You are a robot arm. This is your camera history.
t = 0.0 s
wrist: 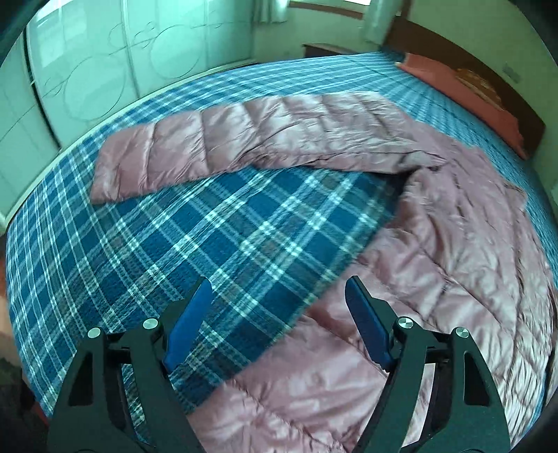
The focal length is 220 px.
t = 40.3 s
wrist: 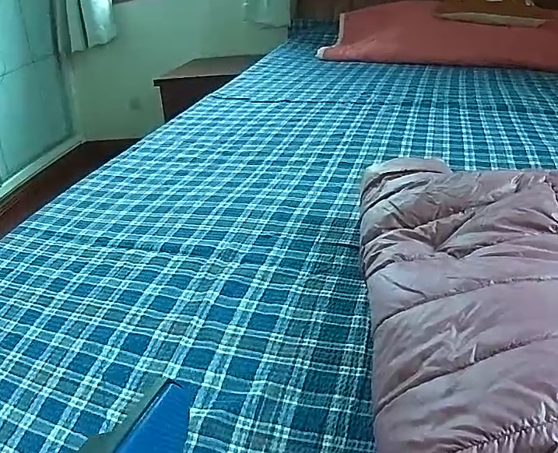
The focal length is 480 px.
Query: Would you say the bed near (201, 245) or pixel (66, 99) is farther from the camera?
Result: pixel (66, 99)
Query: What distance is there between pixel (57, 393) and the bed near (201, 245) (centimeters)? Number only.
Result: 24.0
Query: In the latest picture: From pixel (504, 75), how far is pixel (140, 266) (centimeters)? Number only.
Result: 116.7
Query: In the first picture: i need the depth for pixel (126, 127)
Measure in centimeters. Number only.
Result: 24.1
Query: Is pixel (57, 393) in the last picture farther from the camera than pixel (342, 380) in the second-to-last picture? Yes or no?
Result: Yes.
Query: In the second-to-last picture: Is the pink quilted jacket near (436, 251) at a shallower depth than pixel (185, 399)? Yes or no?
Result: No.
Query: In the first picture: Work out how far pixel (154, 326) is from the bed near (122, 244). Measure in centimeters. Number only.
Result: 13.2
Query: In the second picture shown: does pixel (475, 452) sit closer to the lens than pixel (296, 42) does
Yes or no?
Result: Yes.
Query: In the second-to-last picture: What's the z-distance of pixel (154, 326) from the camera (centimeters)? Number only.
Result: 6.6
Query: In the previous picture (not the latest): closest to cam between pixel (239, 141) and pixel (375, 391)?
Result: pixel (375, 391)
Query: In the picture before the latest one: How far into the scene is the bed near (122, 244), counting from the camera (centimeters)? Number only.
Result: 15.7
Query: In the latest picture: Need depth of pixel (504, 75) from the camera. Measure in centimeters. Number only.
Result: 123.5
